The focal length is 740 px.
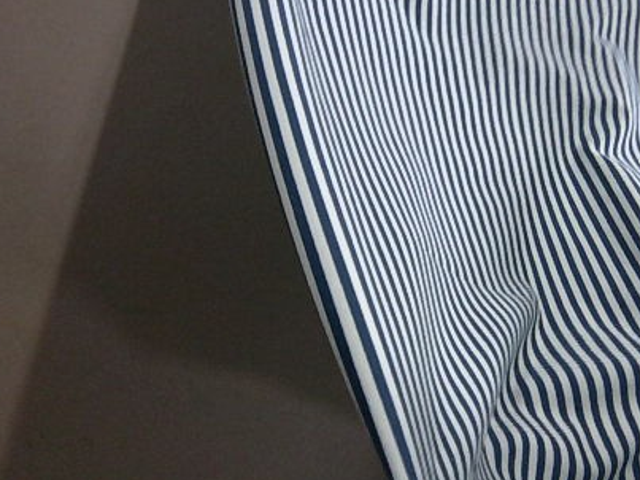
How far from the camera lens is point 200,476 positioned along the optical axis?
330mm

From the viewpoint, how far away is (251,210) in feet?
1.123

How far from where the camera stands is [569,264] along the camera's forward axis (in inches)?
13.14

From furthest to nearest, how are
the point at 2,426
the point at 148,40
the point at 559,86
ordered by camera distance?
the point at 559,86 > the point at 148,40 > the point at 2,426

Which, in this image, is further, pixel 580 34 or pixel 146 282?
pixel 580 34

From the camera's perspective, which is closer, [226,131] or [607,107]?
[226,131]

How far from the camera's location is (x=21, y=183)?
0.316 meters

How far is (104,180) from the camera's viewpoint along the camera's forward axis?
1.067ft

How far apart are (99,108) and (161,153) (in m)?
0.032

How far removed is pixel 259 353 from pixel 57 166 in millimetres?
119

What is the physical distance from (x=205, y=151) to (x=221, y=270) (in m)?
0.054

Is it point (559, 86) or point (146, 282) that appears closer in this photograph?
point (146, 282)

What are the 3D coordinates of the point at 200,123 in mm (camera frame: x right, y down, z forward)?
(-54, -53, 338)

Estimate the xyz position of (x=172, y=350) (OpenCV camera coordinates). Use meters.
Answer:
(-0.063, 0.047, 0.329)

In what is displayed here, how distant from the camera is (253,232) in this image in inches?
13.46

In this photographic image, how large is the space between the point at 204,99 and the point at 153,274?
0.082m

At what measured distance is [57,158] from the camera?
320 mm

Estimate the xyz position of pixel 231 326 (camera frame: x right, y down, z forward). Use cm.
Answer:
(-3.9, 3.8, 33.7)

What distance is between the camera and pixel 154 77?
334 mm

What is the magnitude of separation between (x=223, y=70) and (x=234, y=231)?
0.244 ft

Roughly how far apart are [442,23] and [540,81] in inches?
2.32

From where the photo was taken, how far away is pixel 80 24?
32.6 centimetres

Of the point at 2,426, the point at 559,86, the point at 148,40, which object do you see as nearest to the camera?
the point at 2,426
